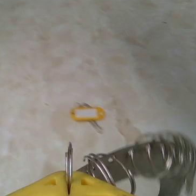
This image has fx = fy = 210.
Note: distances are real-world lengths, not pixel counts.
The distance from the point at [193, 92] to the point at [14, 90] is 10.7 inches.
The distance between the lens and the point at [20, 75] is 13.8 inches.
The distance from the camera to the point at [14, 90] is 12.9 inches.
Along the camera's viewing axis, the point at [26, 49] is 15.4 inches out.
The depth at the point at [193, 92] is 13.1 inches.
